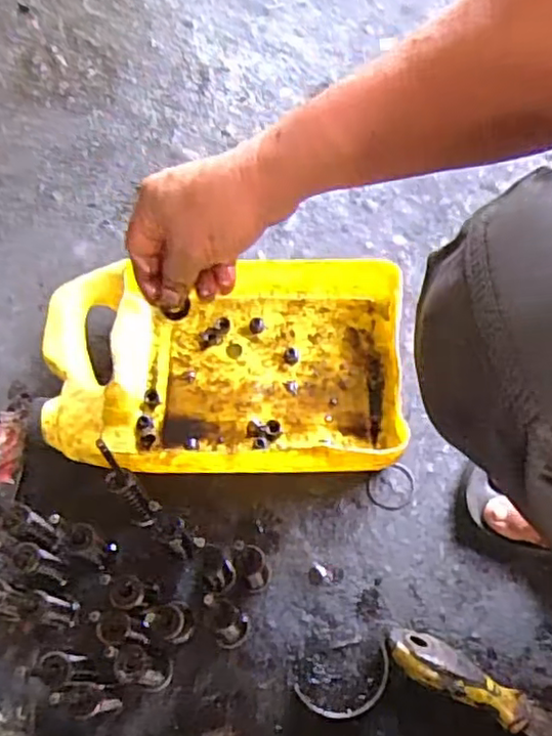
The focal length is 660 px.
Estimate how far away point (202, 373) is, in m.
0.521
